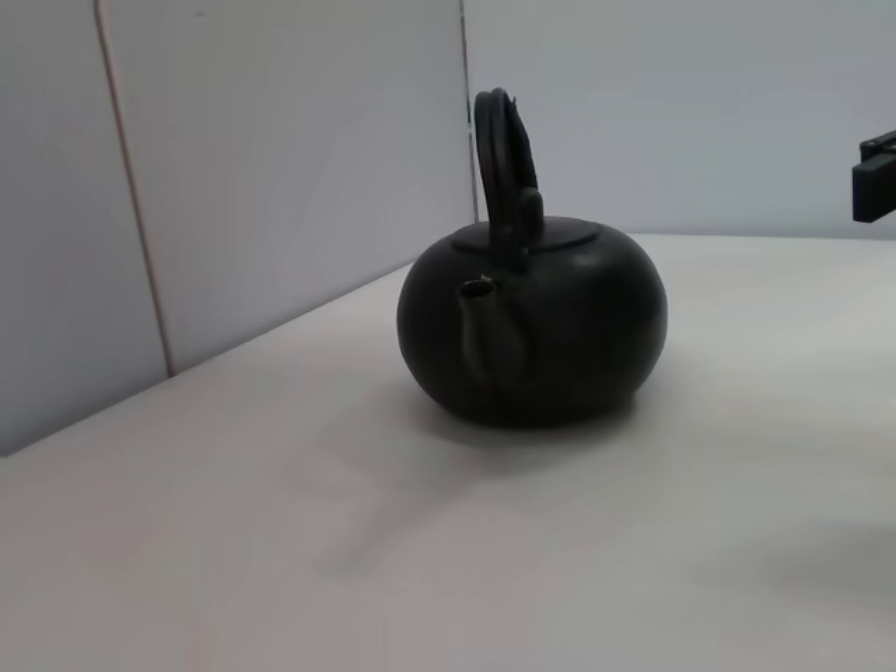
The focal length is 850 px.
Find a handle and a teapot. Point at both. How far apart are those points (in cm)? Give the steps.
Handle: at (514, 203), depth ≈ 38.0 cm
Teapot: at (534, 314), depth ≈ 36.7 cm
Gap across the image ≈ 5.0 cm
Depth gap = 38.0 - 36.7 = 1.3 cm
Straight-line distance = sqrt(gap across the image^2 + depth gap^2) = sqrt(5.0^2 + 1.3^2) = 5.2 cm
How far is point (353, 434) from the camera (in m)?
0.422
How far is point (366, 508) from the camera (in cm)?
35.2
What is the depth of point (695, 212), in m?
0.746
